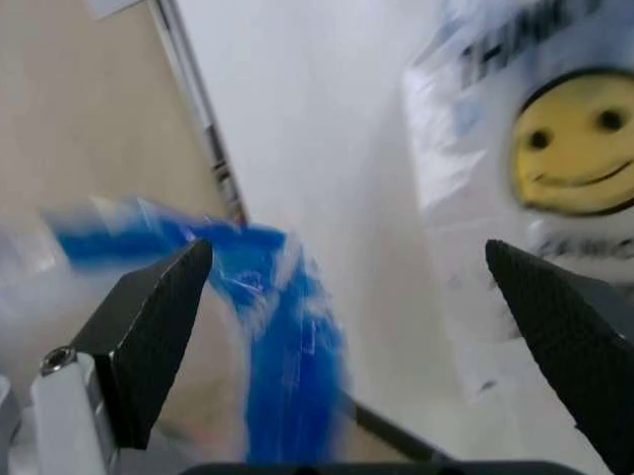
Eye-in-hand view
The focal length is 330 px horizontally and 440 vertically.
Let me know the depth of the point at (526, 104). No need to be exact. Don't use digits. Eleven inches.
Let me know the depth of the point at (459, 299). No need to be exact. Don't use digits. Thirteen inches.
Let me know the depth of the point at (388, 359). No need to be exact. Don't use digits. Twenty-three inches.
